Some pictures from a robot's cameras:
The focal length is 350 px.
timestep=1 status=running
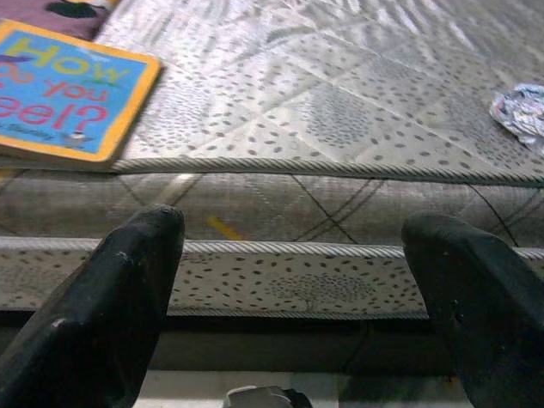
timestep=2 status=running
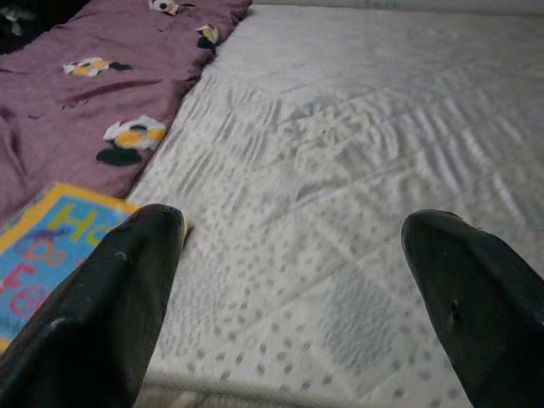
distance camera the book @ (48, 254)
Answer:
33.4 cm
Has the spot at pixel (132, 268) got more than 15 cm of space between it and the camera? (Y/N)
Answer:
N
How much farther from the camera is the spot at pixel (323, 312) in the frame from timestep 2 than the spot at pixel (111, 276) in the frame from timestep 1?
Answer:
25.9 cm
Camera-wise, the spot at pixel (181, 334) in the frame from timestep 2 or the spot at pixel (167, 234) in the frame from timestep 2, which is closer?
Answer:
the spot at pixel (167, 234) in the frame from timestep 2
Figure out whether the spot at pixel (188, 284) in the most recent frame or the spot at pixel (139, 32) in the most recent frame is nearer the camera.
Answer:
the spot at pixel (188, 284) in the most recent frame
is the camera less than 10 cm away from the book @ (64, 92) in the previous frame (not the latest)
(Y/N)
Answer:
N
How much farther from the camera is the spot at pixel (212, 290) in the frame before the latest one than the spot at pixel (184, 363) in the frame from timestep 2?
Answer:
7.3 cm
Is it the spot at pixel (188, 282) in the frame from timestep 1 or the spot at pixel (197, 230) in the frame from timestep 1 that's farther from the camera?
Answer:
the spot at pixel (188, 282) in the frame from timestep 1
